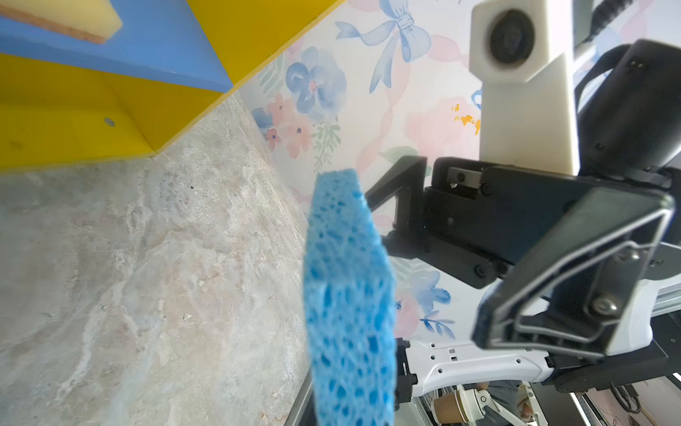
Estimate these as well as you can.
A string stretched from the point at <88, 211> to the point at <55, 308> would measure 3.5 in.
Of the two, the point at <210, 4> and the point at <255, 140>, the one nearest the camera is the point at <210, 4>.
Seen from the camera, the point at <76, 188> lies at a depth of 10.4 in.
